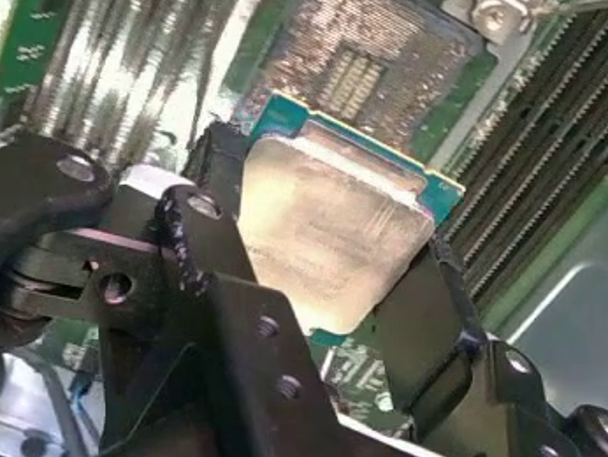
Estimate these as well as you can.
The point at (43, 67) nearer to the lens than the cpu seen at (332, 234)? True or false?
False
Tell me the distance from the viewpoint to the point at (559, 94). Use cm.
About 20.2 cm
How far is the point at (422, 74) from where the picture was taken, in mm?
About 196 mm
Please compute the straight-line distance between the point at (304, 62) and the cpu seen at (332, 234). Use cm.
About 6.9 cm
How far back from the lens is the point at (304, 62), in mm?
About 194 mm
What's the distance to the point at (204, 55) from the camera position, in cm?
About 19.3 cm
